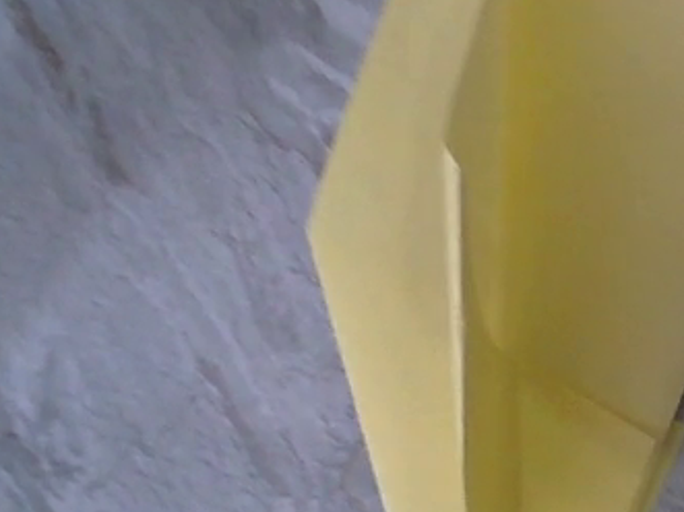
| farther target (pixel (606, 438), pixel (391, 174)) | pixel (391, 174) |
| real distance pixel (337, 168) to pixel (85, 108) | 10.6 cm |
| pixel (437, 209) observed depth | 17.4 cm |
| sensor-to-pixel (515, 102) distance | 16.4 cm |
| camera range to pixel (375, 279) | 18.3 cm |
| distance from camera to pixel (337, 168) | 19.4 cm |
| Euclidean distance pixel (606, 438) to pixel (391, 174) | 7.6 cm |
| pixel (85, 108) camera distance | 26.4 cm |
